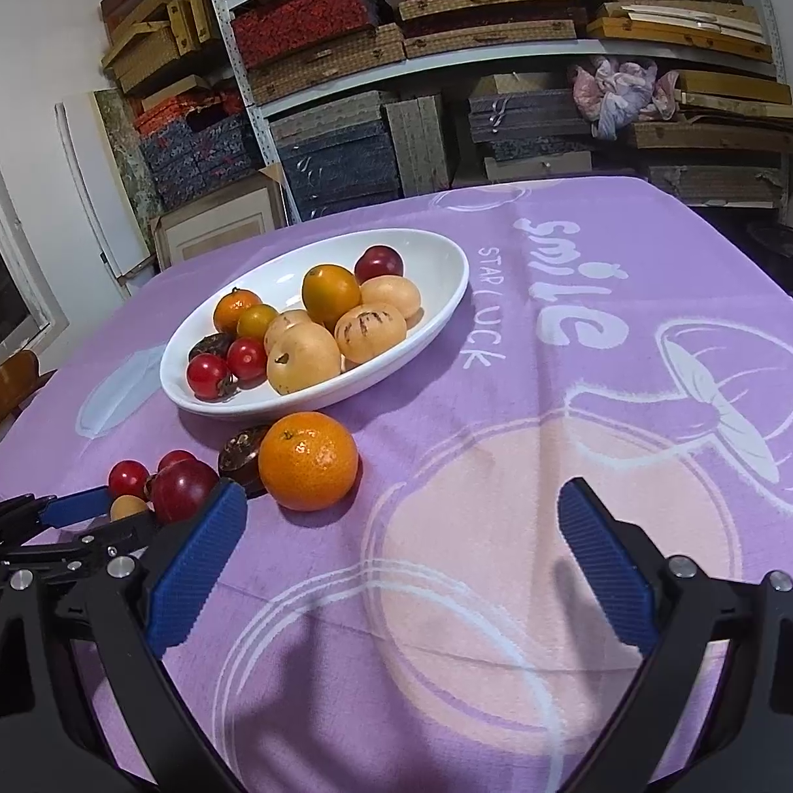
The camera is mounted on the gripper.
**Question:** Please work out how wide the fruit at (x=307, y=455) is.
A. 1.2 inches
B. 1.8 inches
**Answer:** B

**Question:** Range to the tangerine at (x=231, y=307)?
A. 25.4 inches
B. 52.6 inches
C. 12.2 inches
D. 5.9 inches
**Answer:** C

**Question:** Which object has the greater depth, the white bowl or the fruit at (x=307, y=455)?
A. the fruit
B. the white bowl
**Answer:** B

